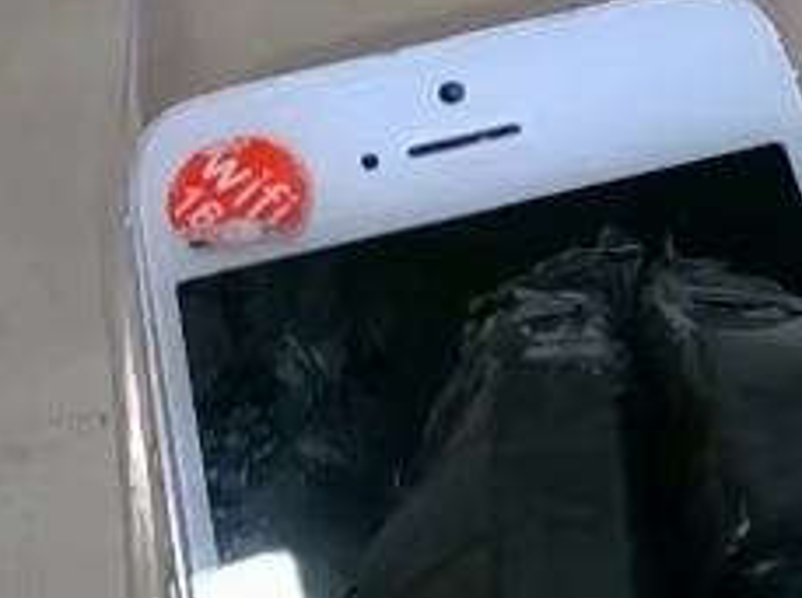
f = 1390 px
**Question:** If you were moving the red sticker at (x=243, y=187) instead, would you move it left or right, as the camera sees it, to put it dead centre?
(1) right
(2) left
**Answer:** 1

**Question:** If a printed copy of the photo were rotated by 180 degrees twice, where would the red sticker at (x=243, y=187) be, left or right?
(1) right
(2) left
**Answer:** 2

